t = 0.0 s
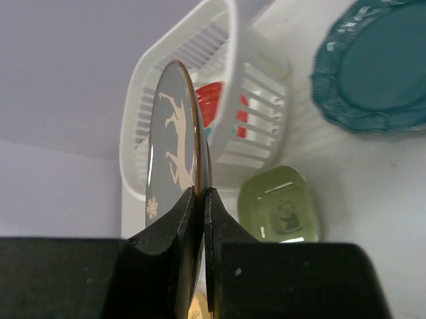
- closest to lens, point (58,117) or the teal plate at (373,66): teal plate at (373,66)
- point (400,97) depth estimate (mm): 303
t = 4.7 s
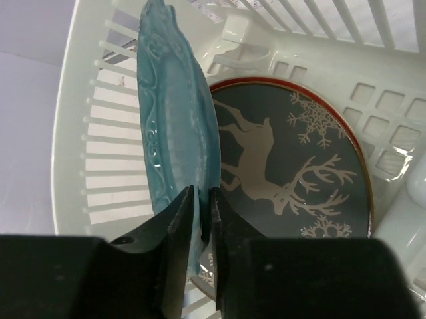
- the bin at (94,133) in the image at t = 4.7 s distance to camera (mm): 318
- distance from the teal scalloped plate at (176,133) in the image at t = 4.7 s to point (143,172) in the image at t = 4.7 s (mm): 173
